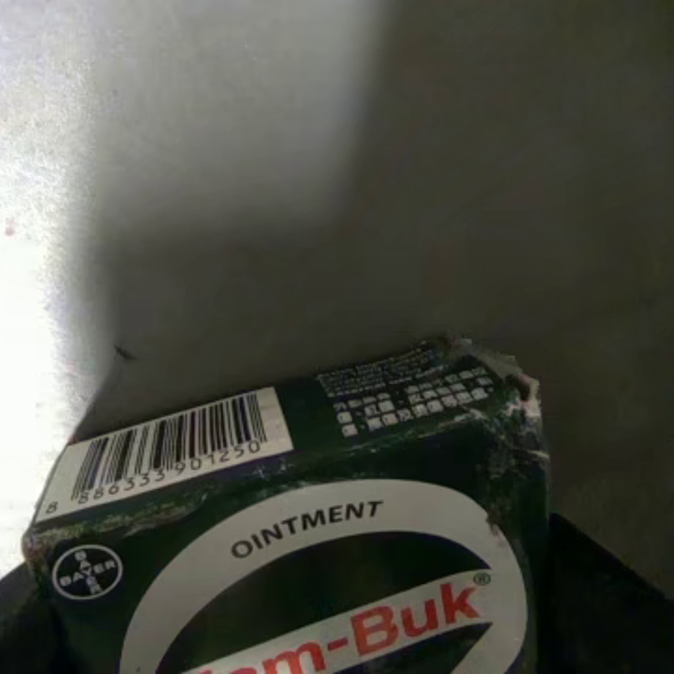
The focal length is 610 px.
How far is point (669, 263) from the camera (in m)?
0.09
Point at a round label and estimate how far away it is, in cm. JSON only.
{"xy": [87, 571], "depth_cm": 7.0}
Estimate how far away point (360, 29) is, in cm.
7.4
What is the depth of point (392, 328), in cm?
8.8
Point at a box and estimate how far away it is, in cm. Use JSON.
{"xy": [294, 530], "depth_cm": 7.2}
